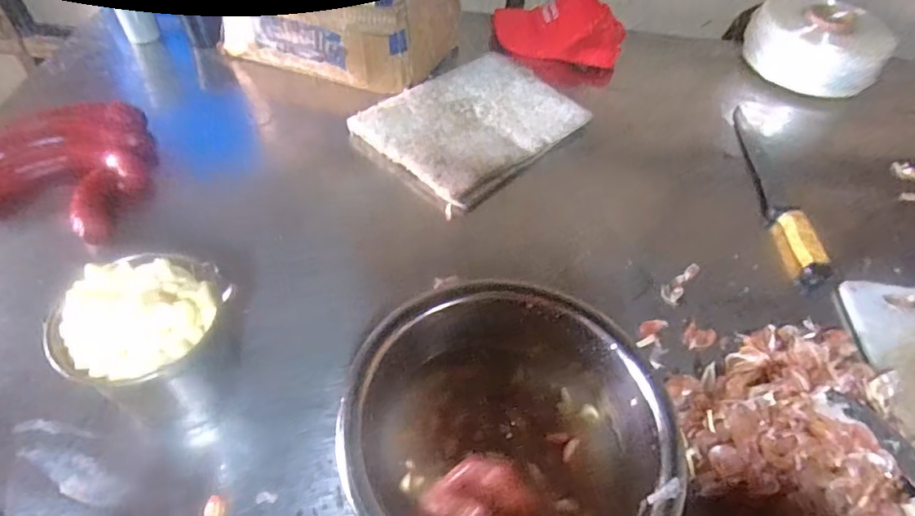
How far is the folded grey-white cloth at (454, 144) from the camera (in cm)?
86.6
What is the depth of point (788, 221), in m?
0.827
